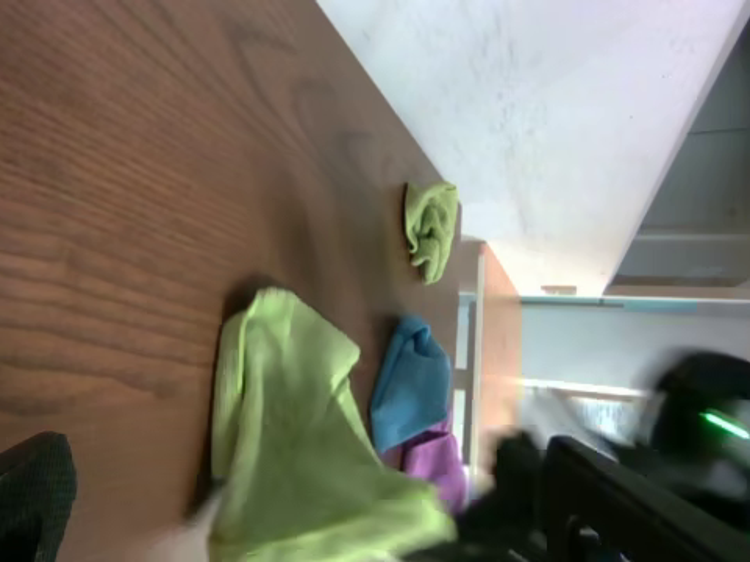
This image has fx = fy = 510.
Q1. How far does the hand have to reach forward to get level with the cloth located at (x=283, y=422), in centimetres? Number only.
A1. 21.0

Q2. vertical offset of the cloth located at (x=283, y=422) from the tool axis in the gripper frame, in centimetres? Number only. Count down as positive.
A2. 17.7

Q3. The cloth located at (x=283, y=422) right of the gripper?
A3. no

